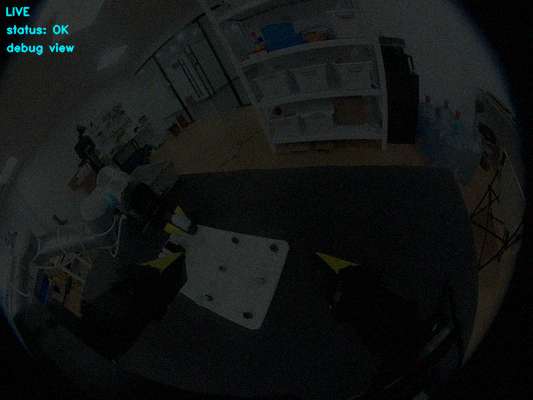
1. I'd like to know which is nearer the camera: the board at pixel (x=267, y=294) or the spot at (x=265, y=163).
the board at pixel (x=267, y=294)
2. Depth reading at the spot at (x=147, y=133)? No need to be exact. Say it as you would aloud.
three thousand eight hundred nineteen millimetres
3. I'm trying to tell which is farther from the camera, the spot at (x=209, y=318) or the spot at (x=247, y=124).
the spot at (x=247, y=124)
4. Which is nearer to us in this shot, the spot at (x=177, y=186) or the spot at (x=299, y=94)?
the spot at (x=177, y=186)
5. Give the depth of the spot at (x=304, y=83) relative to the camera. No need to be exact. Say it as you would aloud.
one thousand one hundred forty-seven millimetres
